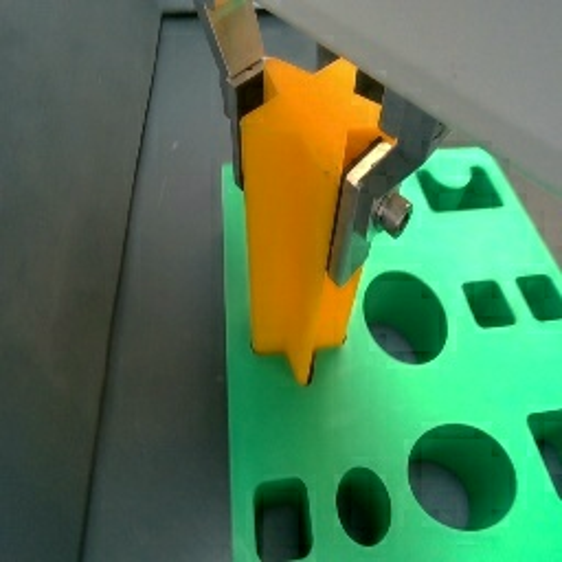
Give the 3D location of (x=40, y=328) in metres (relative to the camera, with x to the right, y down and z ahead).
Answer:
(-0.150, 0.022, 0.219)

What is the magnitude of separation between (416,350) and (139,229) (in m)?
0.247

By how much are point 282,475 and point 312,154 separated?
0.120m

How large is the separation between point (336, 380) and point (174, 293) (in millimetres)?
150

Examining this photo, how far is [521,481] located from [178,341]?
8.75 inches

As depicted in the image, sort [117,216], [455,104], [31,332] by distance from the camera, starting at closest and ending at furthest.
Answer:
[455,104]
[31,332]
[117,216]

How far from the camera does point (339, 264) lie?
142 millimetres

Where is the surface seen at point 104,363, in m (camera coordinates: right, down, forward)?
(-0.122, 0.043, 0.246)

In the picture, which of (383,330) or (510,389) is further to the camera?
(383,330)

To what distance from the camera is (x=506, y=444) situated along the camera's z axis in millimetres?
182

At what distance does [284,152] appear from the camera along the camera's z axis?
0.131 m

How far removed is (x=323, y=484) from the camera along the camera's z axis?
17.3 centimetres

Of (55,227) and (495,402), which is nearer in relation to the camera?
(495,402)

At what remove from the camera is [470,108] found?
0.068 m

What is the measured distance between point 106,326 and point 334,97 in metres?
0.208

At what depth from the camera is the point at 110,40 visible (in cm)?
37.2

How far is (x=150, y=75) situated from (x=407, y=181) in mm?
317

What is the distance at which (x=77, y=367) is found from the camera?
9.04 inches

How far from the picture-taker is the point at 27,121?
25.9 centimetres

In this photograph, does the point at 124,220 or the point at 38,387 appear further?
the point at 124,220

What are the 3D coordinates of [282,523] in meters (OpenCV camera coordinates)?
(0.005, 0.108, 0.205)

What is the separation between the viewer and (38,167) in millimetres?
254

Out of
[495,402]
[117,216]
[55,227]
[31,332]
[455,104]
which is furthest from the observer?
[117,216]
